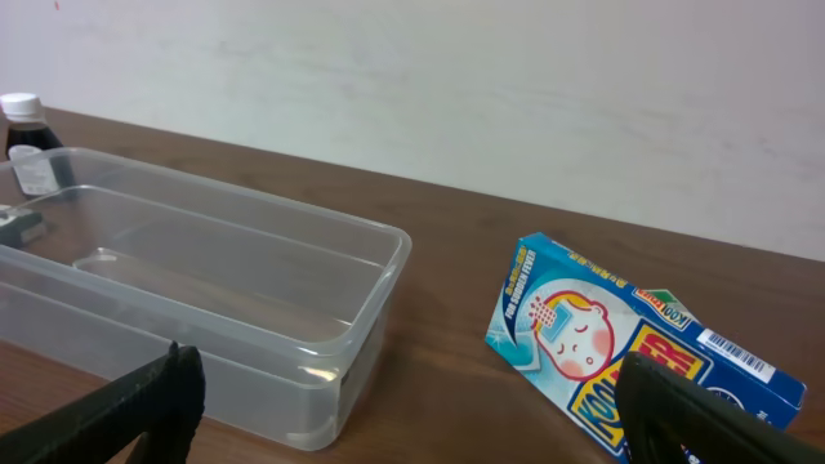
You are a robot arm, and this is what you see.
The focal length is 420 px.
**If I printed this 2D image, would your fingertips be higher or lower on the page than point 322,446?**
higher

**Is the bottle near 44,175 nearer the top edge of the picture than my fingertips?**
yes

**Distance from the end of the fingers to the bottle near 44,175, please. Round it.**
38 cm

